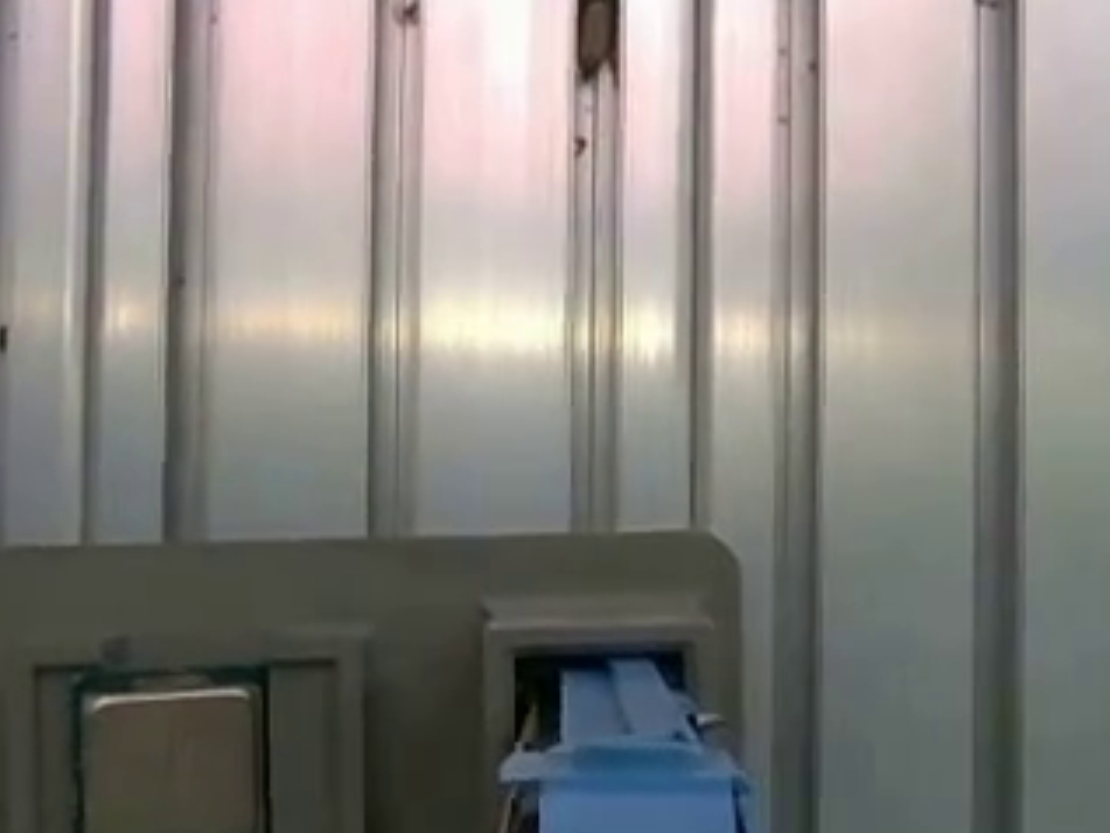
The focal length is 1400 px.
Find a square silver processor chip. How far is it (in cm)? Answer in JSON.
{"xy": [169, 757], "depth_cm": 25.3}
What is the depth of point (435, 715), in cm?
26.2
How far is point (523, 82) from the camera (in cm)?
27.7
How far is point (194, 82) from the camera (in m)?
0.279
